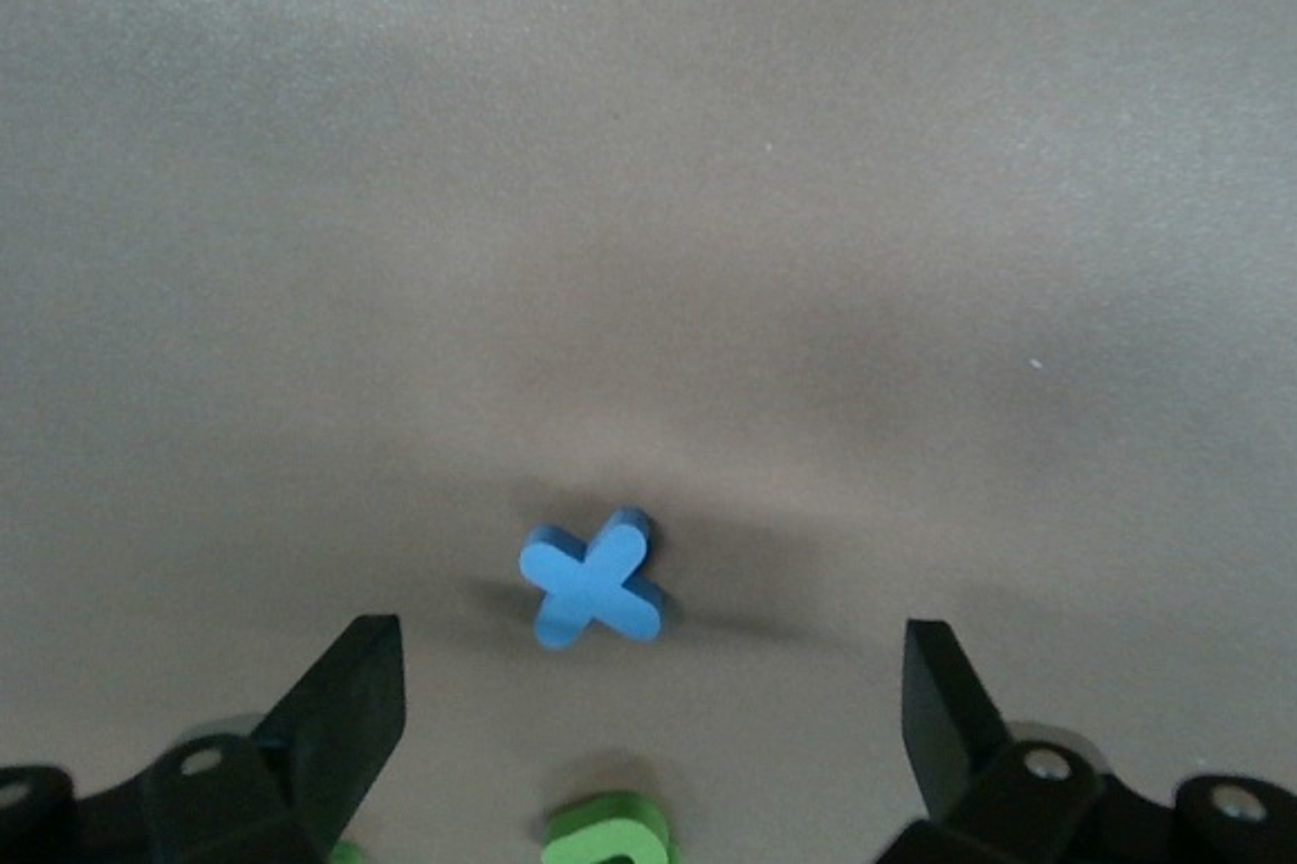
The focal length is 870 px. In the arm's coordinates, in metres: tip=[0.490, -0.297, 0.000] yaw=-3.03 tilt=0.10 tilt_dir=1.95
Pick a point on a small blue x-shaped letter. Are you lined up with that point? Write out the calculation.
Small blue x-shaped letter: at (593, 580)
Going straight down, the gripper lands at: (654, 641)
Gap right in the picture: about -0.010 m
Gap up in the picture: about 0.018 m
Picture right, in the arm's axes = (cos(yaw), sin(yaw)) = (cos(-3.03), sin(-3.03)) = (-0.994, -0.111)
Picture up, in the arm's axes = (-sin(yaw), cos(yaw)) = (0.111, -0.994)
Move = gap right * picture right + gap up * picture up = -0.010 * (-0.994, -0.111) + 0.018 * (0.111, -0.994) = (0.012, -0.017) m
Target = tip + move = (0.490, -0.297) + (0.012, -0.017) = (0.502, -0.314) m
Length of the move = sqrt(0.012^2 + (-0.017)^2) = 0.021 m
Lined up (within 0.02 m)? 0.021 >= 0.02, so no
